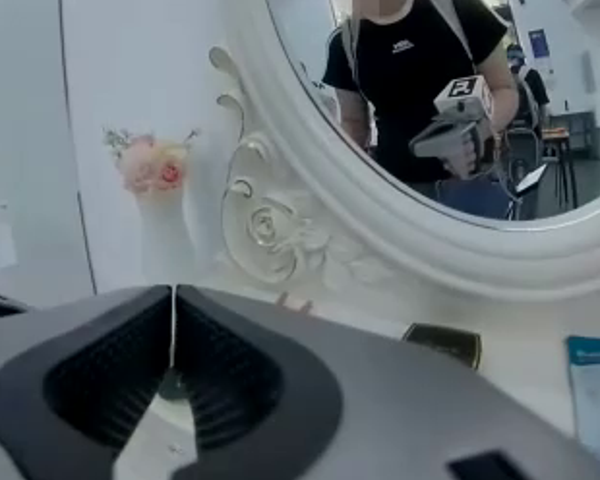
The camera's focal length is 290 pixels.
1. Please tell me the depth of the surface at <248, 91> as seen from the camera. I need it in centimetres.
30.0 centimeters
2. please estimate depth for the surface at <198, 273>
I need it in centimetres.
43.3 centimeters
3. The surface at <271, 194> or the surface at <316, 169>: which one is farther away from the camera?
The surface at <271, 194>
